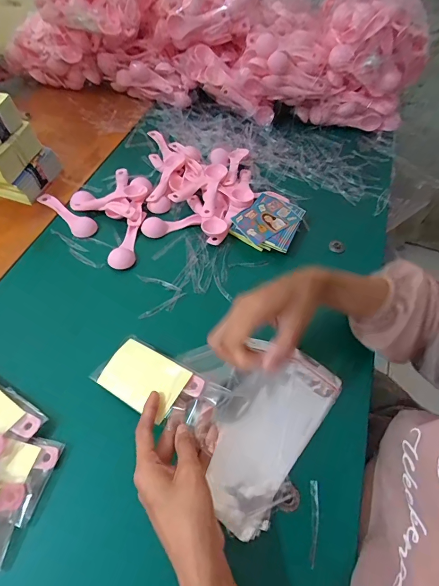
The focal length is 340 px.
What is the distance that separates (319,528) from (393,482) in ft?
0.27

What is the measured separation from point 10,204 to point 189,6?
43.3cm

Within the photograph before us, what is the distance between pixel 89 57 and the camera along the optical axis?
0.63 metres

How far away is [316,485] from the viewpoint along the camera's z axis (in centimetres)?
33.2

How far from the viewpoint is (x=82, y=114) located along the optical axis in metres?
0.65

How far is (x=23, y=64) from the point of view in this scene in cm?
65.0

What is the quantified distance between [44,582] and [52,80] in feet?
2.57

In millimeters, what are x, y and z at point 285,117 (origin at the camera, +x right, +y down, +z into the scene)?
(127, -337, 655)

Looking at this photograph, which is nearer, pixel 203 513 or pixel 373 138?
pixel 203 513

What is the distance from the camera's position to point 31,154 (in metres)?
0.50

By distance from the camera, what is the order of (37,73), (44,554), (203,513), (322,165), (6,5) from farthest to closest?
1. (6,5)
2. (37,73)
3. (322,165)
4. (44,554)
5. (203,513)

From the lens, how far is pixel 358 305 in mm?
366

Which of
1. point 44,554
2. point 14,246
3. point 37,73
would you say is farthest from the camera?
point 37,73

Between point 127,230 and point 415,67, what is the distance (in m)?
0.54

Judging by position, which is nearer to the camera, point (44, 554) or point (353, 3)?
point (44, 554)

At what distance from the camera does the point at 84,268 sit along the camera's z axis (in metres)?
0.46

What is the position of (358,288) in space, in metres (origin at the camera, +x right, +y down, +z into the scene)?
(0.146, -0.005, 0.356)

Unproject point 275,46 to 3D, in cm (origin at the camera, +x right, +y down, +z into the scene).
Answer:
(9.5, -42.0, 58.0)

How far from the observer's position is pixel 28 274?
0.46 m

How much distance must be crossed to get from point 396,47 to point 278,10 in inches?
10.02

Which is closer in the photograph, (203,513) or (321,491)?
(203,513)

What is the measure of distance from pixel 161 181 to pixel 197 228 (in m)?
0.10

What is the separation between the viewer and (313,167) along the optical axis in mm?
591
